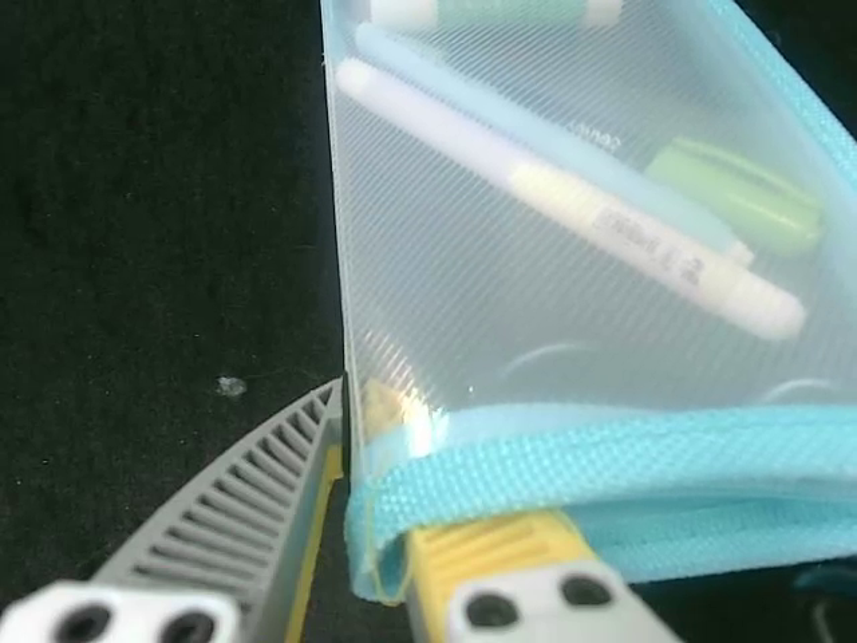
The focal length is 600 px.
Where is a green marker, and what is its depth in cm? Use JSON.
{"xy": [737, 194], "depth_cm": 18.4}
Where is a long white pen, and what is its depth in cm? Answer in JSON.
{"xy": [576, 216], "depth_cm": 18.1}
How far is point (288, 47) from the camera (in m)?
0.266
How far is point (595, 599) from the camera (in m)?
0.076
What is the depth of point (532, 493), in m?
0.090
